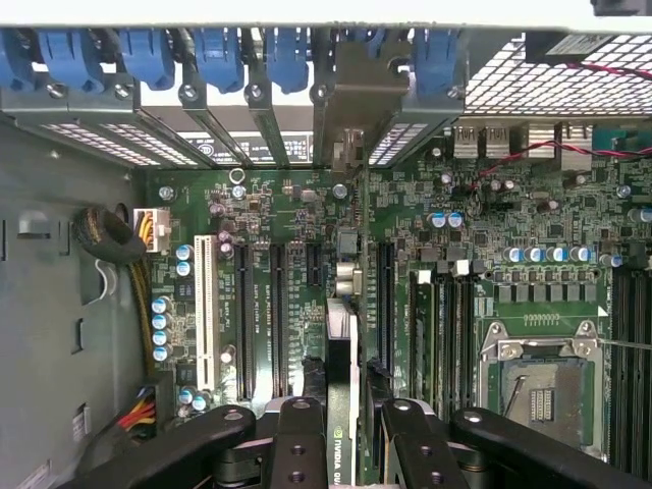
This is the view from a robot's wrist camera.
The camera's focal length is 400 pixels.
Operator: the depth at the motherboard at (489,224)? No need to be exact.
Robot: around 24 centimeters
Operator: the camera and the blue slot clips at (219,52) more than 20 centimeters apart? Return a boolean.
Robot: false
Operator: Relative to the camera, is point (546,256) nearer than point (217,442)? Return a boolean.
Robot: false
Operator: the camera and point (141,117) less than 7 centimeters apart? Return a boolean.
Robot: false
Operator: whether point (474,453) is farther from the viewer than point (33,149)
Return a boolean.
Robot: false
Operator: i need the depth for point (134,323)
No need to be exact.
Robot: around 22 centimeters
